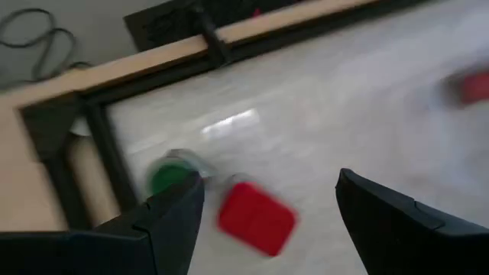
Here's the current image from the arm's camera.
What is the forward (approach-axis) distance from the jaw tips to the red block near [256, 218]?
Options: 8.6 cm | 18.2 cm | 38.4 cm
8.6 cm
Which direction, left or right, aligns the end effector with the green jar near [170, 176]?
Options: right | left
left
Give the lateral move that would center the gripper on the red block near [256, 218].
Left 0.2 cm.
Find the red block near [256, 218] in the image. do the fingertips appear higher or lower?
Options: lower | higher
higher
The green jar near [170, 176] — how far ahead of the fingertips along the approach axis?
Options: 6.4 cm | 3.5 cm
6.4 cm
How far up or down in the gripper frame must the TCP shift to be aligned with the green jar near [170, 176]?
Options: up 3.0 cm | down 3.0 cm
down 3.0 cm
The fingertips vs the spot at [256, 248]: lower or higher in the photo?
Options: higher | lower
higher
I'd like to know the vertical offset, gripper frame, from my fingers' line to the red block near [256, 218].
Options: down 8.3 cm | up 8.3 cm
down 8.3 cm
